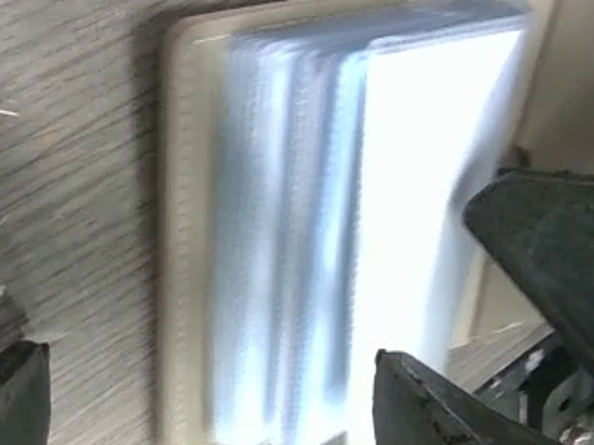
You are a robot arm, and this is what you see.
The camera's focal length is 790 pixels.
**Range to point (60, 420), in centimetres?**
Maybe 16.0 centimetres.

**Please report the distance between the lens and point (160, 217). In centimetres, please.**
15.3 centimetres, roughly.

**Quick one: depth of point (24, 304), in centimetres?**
About 14.3 centimetres.

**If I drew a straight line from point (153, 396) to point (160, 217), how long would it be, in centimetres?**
Around 4.6 centimetres.

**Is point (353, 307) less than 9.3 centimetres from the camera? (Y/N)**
N

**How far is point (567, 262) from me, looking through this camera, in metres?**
Looks like 0.156 metres.

